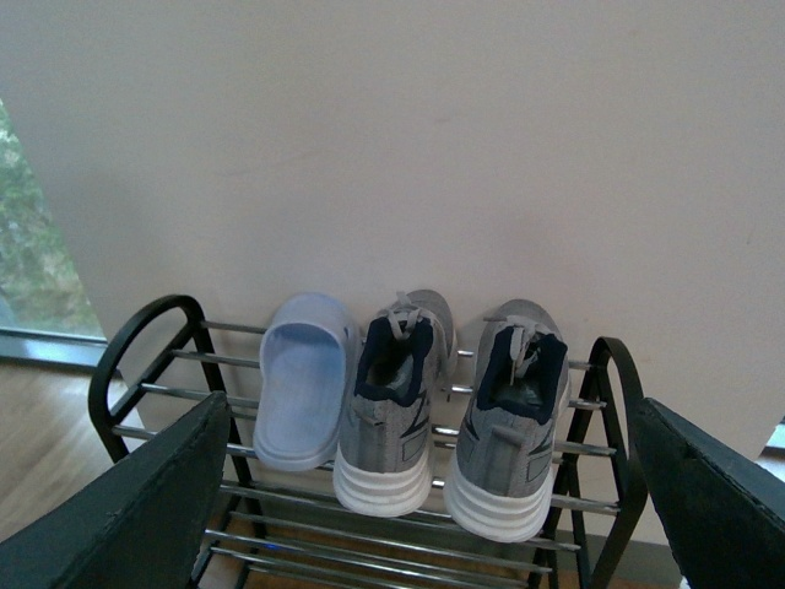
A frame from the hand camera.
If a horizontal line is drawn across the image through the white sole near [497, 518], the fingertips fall above it.
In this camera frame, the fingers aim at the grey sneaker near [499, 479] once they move down.
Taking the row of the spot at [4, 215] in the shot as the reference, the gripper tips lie below it.
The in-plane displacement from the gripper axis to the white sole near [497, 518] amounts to 0.070 m right and 0.253 m down.
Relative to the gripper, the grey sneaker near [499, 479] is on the right.
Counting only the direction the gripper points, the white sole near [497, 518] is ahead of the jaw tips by 0.158 m.
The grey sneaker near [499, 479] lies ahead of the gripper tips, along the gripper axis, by 0.167 m.
